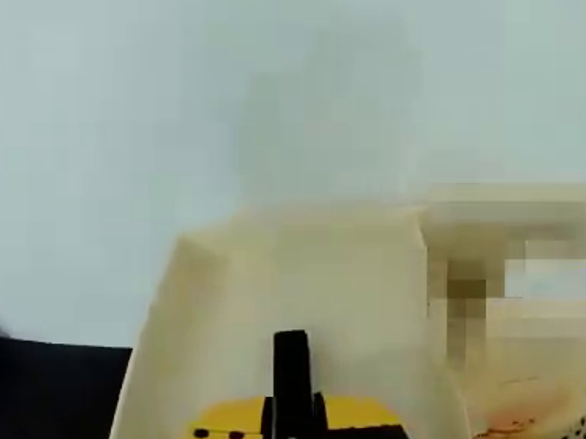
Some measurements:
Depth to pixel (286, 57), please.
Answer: 11.8cm
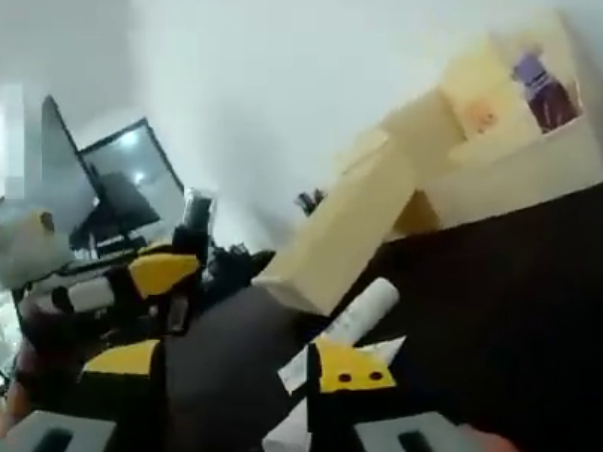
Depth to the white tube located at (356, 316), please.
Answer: 23.6cm
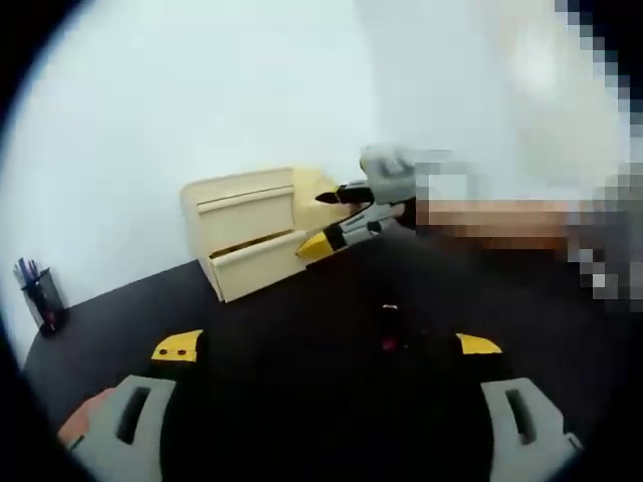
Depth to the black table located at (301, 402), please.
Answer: 11.1cm
